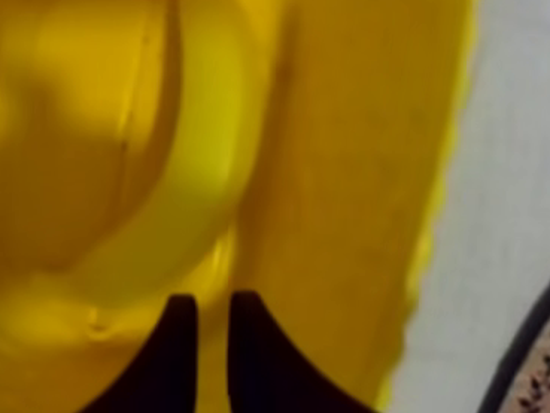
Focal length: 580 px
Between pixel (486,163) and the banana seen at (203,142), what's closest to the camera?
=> Going with the banana seen at (203,142).
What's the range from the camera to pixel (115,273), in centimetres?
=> That's 23.9 cm.
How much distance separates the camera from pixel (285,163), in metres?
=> Looks like 0.239 m.
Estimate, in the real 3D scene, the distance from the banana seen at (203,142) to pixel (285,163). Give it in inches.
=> Around 1.4 in, point to point.
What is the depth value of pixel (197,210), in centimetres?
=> Its depth is about 23.8 cm.
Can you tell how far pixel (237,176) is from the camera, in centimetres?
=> Roughly 24.3 cm from the viewpoint.
